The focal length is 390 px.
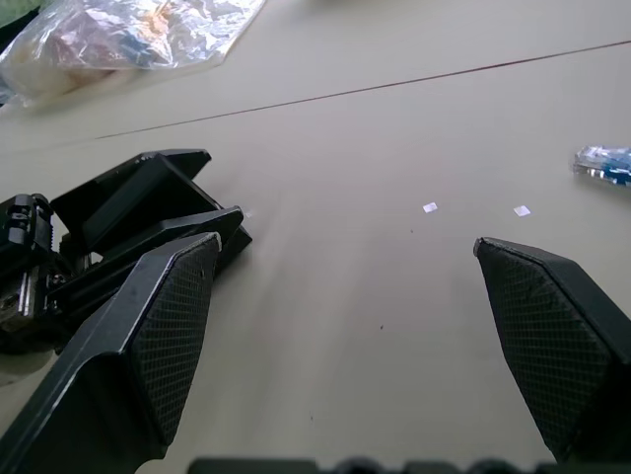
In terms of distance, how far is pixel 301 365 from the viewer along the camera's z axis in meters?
0.142

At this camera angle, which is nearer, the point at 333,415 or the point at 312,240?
the point at 333,415

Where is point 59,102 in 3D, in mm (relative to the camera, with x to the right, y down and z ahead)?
(-311, -167, 477)

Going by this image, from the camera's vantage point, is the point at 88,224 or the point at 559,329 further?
the point at 88,224

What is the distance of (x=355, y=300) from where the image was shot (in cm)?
15.1

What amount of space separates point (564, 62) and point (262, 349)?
203 mm

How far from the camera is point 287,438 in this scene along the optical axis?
127mm

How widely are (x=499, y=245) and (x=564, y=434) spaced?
4.3cm

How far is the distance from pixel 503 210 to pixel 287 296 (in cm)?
9.3

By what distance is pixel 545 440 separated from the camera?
70 millimetres

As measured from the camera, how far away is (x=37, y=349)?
0.151 meters

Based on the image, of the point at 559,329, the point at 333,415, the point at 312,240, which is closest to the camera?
the point at 559,329

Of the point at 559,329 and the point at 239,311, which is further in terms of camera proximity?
the point at 239,311

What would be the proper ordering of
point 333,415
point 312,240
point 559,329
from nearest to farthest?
point 559,329 < point 333,415 < point 312,240

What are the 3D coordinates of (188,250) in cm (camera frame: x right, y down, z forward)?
(-2.7, 0.3, 8.5)

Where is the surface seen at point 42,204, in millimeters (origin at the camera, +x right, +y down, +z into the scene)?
(-119, -14, 171)

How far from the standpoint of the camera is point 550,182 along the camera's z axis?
0.154m

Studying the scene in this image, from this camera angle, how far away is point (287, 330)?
6.05 inches

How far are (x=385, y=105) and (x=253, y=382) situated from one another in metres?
0.166

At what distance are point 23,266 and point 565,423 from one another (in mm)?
169

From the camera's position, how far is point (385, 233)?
0.543ft

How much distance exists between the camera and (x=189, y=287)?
0.081m

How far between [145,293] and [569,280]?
0.248ft
